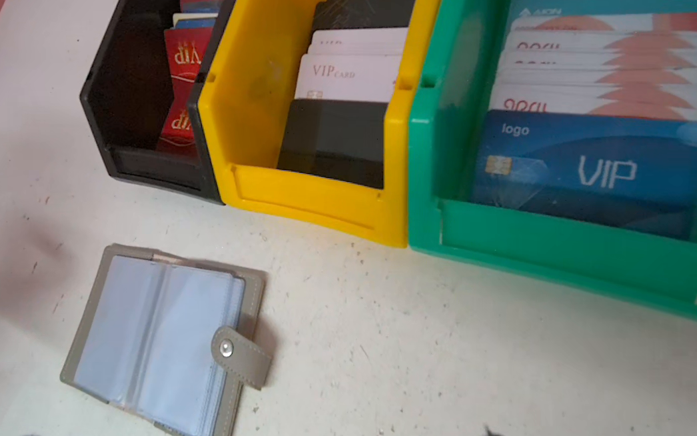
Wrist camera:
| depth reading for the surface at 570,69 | 10 inches |
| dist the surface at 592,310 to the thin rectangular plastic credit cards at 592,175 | 2 inches |
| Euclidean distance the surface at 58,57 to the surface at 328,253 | 17 inches |
